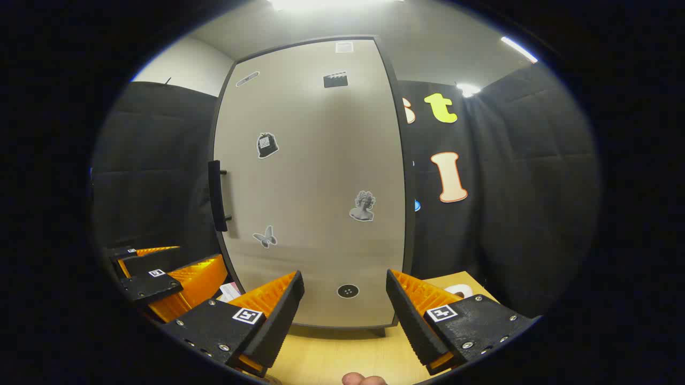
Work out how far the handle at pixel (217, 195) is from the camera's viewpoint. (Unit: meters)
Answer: About 0.243 meters.
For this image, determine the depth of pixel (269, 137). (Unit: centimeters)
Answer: The depth is 25.6 centimeters.
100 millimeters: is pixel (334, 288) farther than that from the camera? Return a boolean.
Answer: True
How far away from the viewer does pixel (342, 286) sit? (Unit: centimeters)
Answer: 27.3 centimeters.
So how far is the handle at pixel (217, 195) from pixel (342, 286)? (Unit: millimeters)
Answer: Just about 295 millimeters.
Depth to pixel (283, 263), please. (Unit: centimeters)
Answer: Pixel (283, 263) sits about 27.6 centimeters away.
